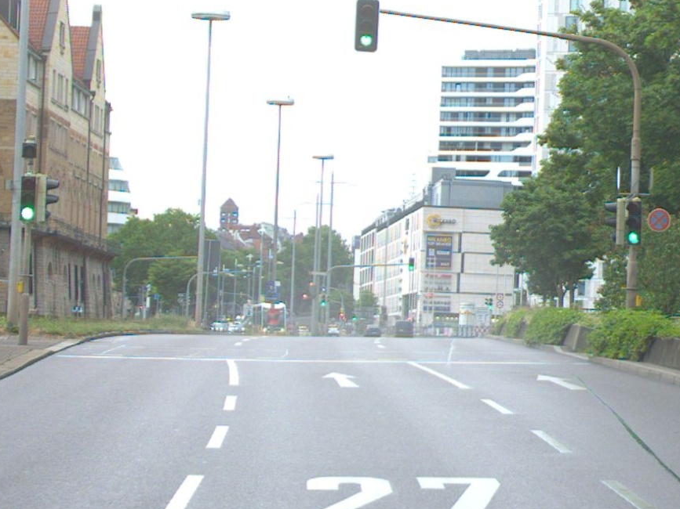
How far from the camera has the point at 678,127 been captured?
56748 mm

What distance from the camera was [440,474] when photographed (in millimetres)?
19983

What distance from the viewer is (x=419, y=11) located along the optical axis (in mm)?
49536

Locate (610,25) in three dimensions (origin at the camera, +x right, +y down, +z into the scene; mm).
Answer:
(5764, -4875, 57250)

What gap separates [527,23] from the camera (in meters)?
49.5

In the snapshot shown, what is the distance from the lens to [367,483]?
1925 cm

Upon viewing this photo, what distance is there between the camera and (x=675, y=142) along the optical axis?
5646 cm

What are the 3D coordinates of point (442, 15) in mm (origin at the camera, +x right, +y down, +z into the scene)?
(1894, -4375, 49482)

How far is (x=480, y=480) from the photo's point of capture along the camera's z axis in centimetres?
1940

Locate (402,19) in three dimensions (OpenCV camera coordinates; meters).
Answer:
(1.16, -4.28, 49.30)

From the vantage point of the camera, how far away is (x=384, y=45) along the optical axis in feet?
162

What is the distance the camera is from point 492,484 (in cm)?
1921
